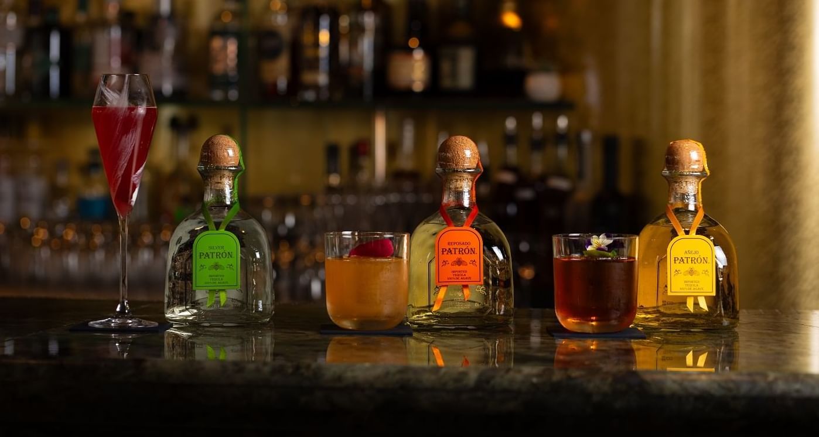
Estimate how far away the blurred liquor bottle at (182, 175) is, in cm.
274.0
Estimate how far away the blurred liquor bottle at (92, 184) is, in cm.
271.9
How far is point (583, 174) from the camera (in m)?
2.646
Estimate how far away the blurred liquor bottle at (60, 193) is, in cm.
277.7
